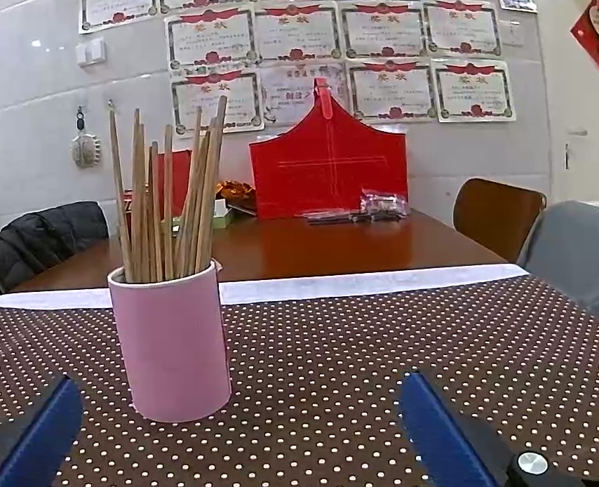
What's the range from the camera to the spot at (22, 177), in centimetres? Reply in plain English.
Looking through the camera, the spot at (22, 177) is about 127.7 centimetres away.
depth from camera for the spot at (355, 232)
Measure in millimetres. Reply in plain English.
Along the camera's viewing axis, the spot at (355, 232) is 884 millimetres out.
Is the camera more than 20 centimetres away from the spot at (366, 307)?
Yep.
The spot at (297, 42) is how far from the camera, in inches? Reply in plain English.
The camera sees the spot at (297, 42) at a depth of 47.7 inches.
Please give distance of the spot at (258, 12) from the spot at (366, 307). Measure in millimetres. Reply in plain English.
The distance from the spot at (258, 12) to the spot at (366, 307) is 1068 millimetres.
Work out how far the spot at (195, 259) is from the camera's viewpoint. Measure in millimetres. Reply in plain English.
The spot at (195, 259) appears at a camera distance of 322 millimetres.
